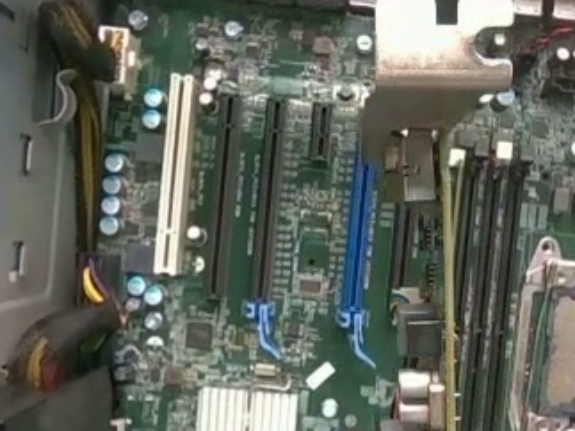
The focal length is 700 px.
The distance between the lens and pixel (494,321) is 30.9 centimeters.
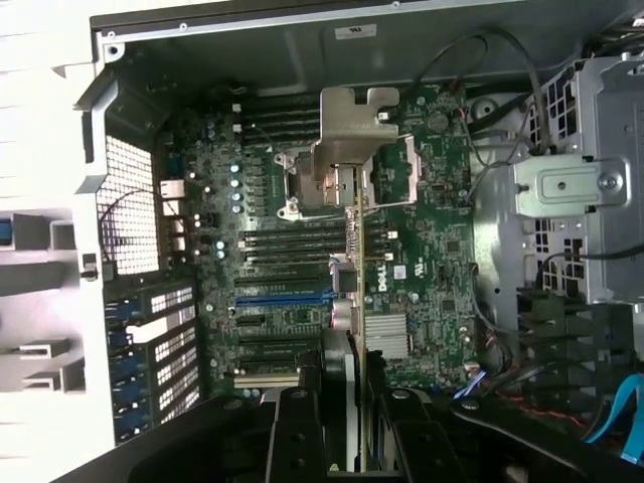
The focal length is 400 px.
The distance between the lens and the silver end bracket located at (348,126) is 12.6 centimeters.
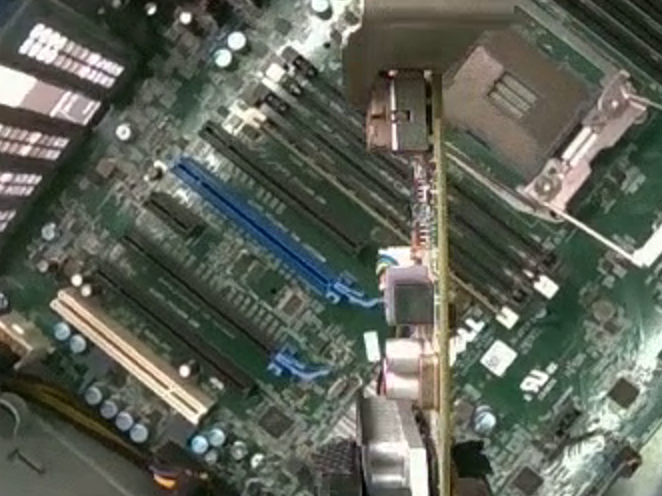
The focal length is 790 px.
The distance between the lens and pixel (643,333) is 34.5 centimeters.
